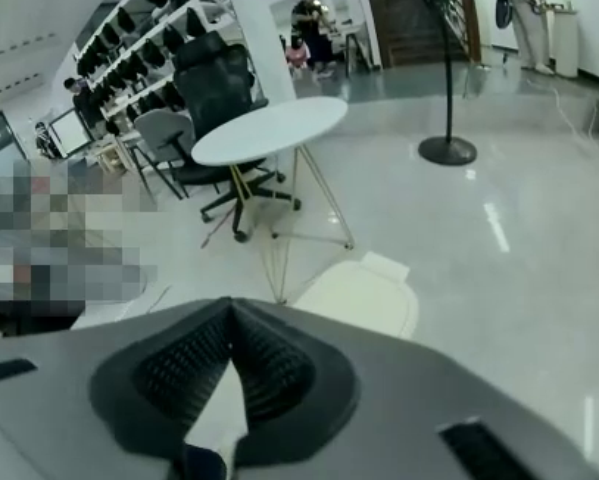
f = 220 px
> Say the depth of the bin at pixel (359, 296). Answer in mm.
470mm
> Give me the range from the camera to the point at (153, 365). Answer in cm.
6.5cm
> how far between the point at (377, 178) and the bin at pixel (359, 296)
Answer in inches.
44.2in
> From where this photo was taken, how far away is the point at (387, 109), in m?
1.679m
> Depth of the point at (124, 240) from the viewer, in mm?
1430mm
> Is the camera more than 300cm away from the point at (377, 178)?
no
